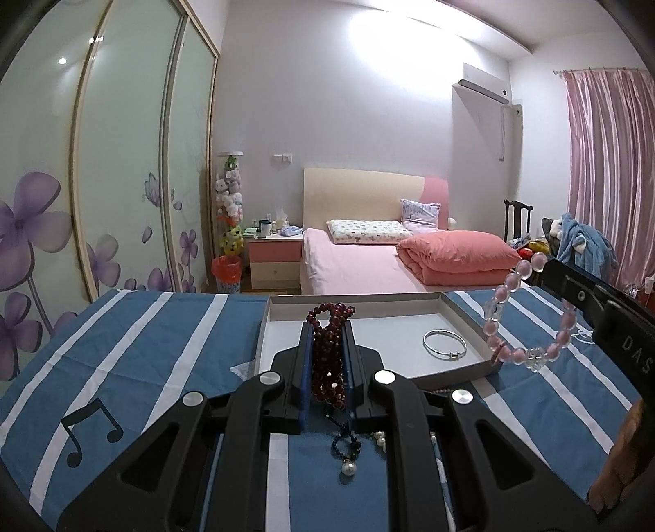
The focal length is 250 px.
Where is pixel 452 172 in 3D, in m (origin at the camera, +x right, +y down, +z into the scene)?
(1.378, -1.027, 2.391)

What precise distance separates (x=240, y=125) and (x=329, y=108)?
847 mm

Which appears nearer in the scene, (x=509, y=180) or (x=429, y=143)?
(x=429, y=143)

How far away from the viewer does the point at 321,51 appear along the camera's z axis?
1816 millimetres

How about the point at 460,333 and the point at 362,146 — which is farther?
the point at 362,146

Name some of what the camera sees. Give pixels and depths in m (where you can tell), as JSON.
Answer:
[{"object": "folded coral quilt", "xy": [459, 256], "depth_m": 1.251}, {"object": "pink bed", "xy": [360, 266], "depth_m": 1.547}, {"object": "bangle", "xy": [445, 345]}]

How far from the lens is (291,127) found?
2.07 metres

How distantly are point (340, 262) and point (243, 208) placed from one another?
3.942 ft

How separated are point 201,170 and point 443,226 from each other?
2.42 meters

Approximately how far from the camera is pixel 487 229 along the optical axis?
104.88 inches

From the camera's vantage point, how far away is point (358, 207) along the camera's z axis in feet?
7.59

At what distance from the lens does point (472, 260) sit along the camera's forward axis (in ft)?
4.08

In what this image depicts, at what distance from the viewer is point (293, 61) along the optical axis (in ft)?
6.00

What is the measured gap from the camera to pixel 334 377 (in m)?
0.11

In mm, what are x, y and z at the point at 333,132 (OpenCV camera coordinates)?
(58, -1248, 2135)

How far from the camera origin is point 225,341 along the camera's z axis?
35.0cm

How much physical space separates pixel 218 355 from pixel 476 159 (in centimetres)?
310.2
